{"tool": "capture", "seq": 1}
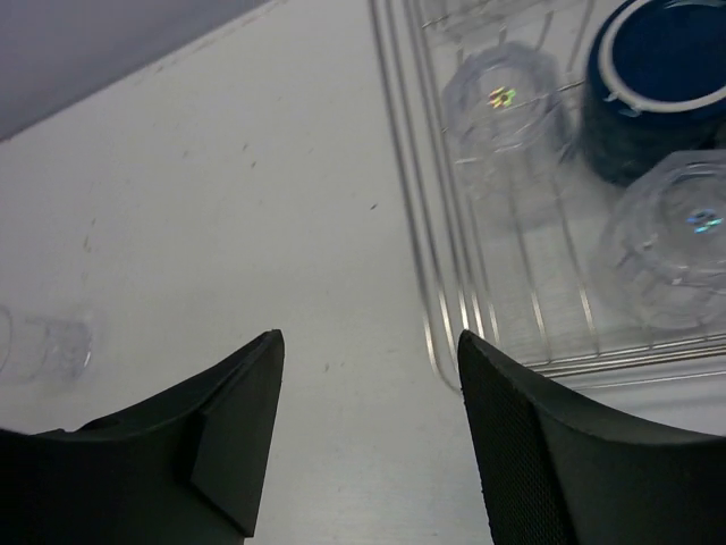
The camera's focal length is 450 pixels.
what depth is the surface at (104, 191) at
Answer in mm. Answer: 570 millimetres
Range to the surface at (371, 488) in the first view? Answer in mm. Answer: 346 millimetres
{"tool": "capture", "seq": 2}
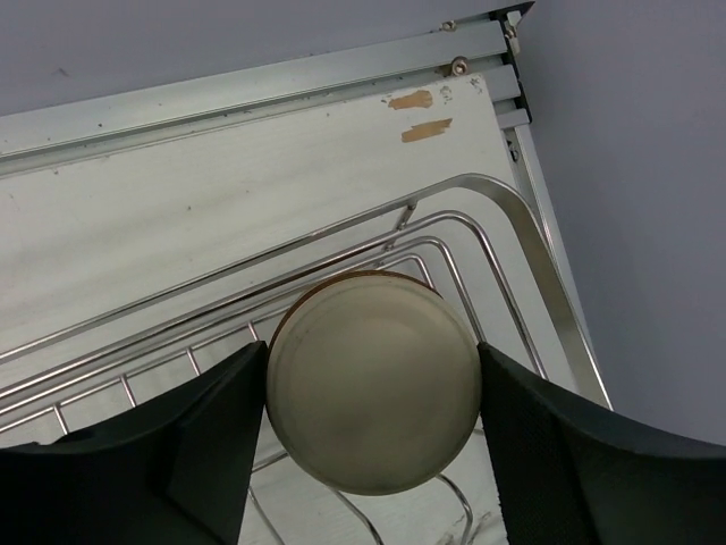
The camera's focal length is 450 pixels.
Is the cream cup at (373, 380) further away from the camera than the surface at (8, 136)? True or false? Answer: false
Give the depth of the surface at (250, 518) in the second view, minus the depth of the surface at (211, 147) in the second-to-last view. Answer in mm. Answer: -274 millimetres
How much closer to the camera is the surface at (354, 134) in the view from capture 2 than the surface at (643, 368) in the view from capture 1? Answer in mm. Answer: 44 millimetres
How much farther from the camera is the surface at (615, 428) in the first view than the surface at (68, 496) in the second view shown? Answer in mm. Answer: 21 millimetres
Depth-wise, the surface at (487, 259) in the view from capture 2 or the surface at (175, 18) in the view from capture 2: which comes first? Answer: the surface at (175, 18) in the view from capture 2
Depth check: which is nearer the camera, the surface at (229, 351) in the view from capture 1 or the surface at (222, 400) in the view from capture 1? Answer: the surface at (222, 400) in the view from capture 1
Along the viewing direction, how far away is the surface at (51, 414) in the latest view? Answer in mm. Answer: 211 millimetres
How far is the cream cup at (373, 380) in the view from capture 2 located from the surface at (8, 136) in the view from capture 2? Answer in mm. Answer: 228 millimetres
